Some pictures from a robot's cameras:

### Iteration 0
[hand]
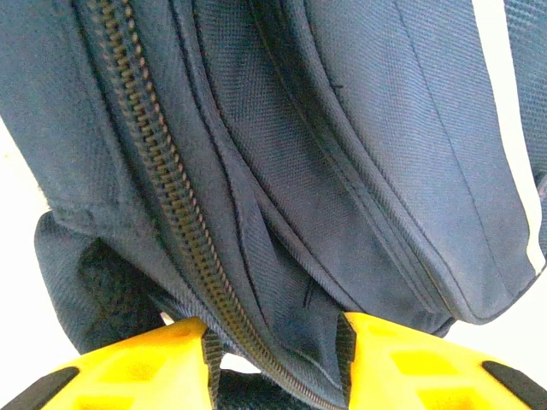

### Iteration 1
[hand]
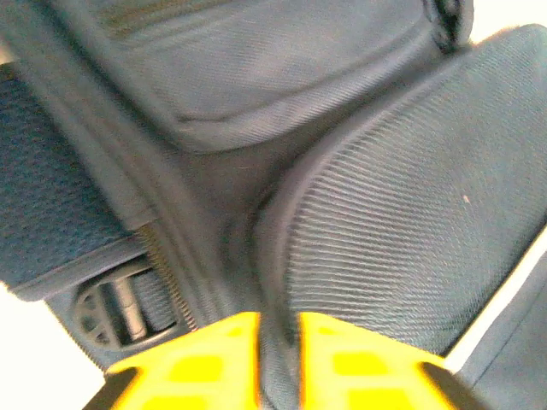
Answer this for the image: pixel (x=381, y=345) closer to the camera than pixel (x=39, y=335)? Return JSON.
{"answer": true}
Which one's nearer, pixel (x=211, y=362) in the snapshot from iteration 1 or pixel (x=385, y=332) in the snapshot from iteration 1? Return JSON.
{"answer": "pixel (x=211, y=362) in the snapshot from iteration 1"}
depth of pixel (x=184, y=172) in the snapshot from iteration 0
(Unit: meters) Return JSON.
{"answer_m": 0.061}
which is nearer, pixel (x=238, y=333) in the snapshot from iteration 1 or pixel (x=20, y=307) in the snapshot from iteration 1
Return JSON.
{"answer": "pixel (x=238, y=333) in the snapshot from iteration 1"}
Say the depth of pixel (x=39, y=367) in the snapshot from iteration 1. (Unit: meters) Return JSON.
{"answer_m": 0.138}
